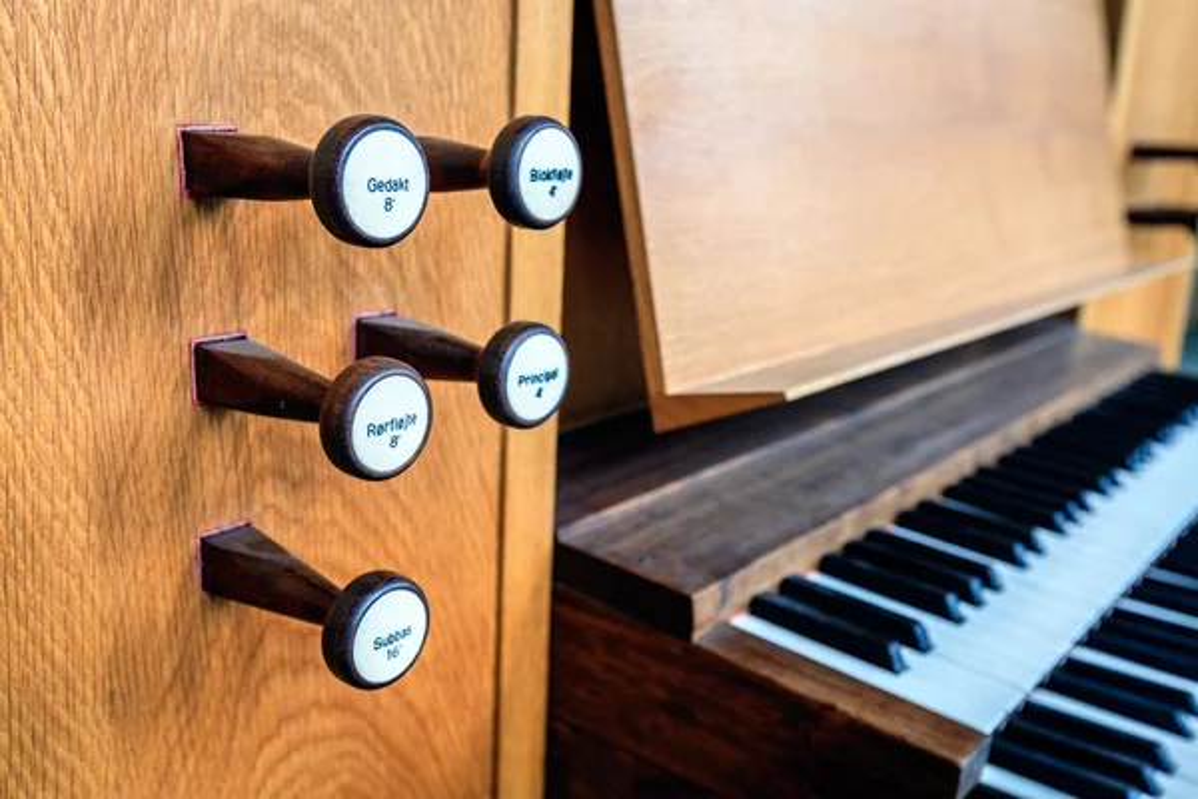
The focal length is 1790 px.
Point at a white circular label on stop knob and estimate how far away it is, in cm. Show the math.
Position in the image: (384, 184)
Opposite edges: (384, 128), (386, 238)
Span in pixels = sqrt((386 - 384)**2 + (238 - 128)**2) = 110 px
Physical span ~ 3.1 cm
Distance from the camera = focal length * physical span / span in pixels = 1790 * 3.1 / 110 = 50.4 cm
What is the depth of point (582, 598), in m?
0.712
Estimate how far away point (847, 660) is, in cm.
68.0
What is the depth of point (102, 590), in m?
0.551
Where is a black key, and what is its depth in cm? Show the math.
Position in the image: (1099, 736)
Opposite edges: (1021, 710), (1177, 766)
Span in pixels = sqrt((1177 - 1021)**2 + (766 - 710)**2) = 166 px
Physical span ~ 6.0 cm
Distance from the camera = focal length * physical span / span in pixels = 1790 * 6.0 / 166 = 64.7 cm
